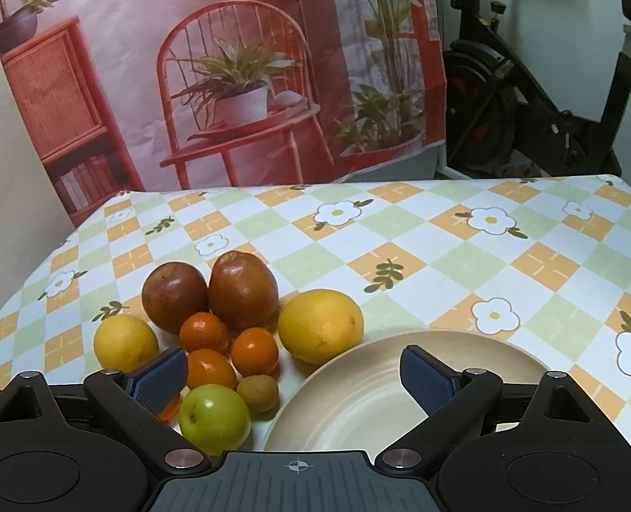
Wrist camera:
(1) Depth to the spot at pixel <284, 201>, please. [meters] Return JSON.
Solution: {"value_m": 0.495}
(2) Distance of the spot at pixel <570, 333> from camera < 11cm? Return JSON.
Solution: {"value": false}
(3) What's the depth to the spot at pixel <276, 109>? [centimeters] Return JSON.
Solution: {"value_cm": 94.2}
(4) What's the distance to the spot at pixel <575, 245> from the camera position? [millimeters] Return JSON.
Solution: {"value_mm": 318}
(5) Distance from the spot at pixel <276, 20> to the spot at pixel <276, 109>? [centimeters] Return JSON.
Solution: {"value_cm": 25.2}
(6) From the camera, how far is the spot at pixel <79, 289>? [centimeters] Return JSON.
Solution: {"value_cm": 41.1}
